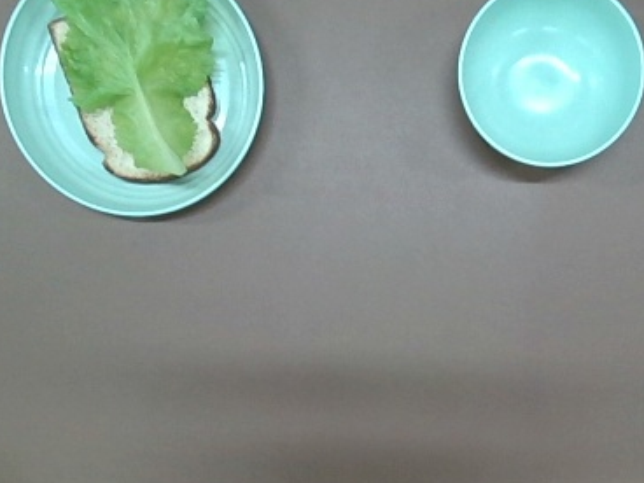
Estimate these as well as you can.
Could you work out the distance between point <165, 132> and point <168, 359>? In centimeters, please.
18.2 centimeters
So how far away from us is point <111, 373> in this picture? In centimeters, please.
57.5 centimeters
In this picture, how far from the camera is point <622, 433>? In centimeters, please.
53.0 centimeters
